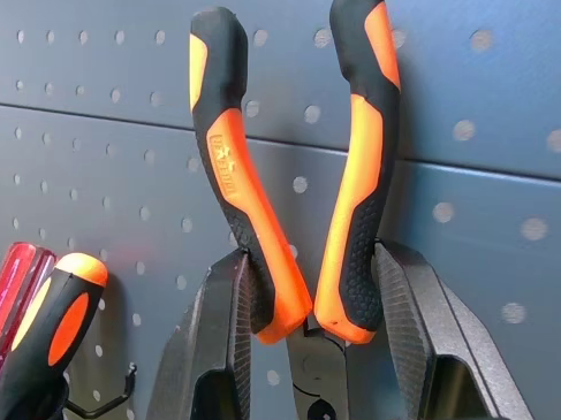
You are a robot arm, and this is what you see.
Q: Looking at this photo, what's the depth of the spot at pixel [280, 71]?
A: approx. 16.1 centimetres
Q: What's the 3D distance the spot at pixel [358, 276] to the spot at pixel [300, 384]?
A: approx. 4.2 centimetres
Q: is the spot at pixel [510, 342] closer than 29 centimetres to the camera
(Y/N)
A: Y
